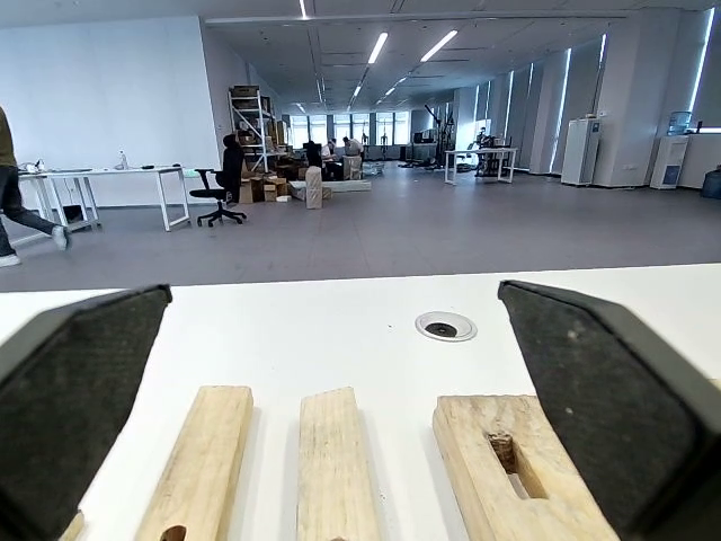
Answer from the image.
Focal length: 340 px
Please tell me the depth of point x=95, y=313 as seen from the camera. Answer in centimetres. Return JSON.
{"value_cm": 6.3}
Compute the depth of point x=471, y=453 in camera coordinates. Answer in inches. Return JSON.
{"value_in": 7.1}
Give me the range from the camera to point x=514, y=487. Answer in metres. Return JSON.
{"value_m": 0.177}
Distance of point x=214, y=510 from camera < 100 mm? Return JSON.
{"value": false}
